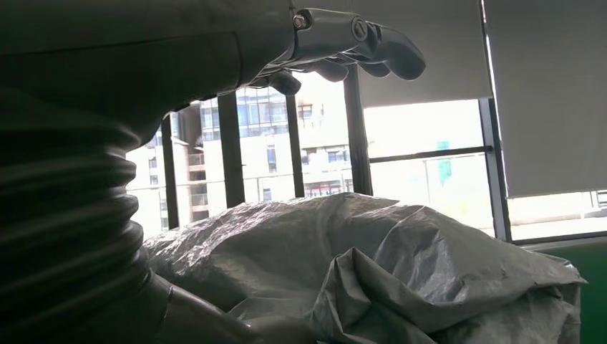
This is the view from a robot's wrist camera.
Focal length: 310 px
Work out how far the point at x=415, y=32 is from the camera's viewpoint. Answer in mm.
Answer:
1983 mm
